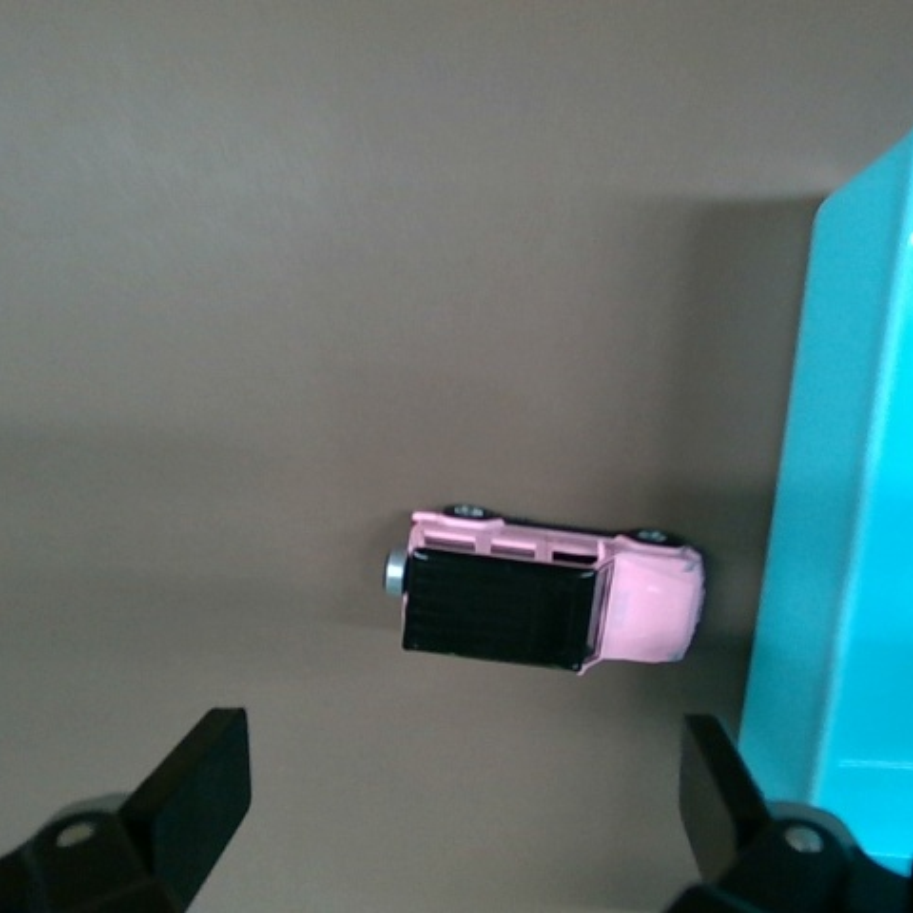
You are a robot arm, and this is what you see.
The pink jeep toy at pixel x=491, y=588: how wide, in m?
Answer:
0.053
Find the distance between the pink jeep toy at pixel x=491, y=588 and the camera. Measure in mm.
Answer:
281
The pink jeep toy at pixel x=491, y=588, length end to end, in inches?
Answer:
5.1
